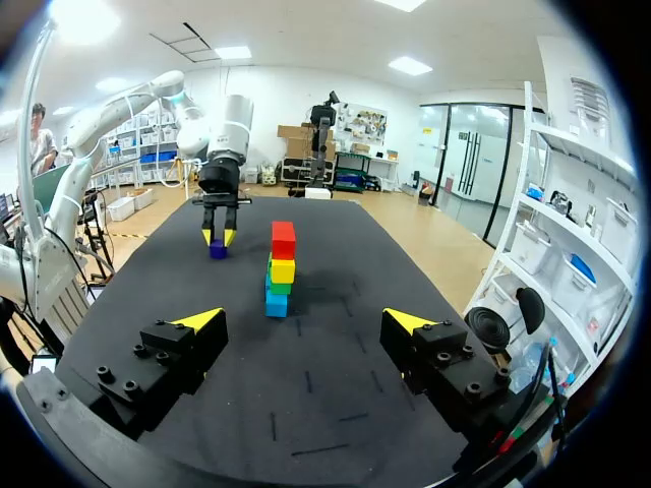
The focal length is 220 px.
**Question:** Given 0.1 m, is pixel x=253, y=332 nearer the camera than that? (yes/no)
**Answer:** No.

**Question:** Pick the nearer of pixel x=340, y=265 and pixel x=377, y=172.
**Answer:** pixel x=340, y=265

**Question:** What is the distance between the camera and pixel x=326, y=105? Report lengths in meters. Round it.
**Answer:** 2.3

**Question:** Depth estimate for pixel x=446, y=97, please. Report lengths in meters. Round it.
**Answer:** 3.1

**Question:** Please tell me the depth of pixel x=203, y=81 as seen from the camera. Report lengths in meters. Round it.
**Answer:** 3.2

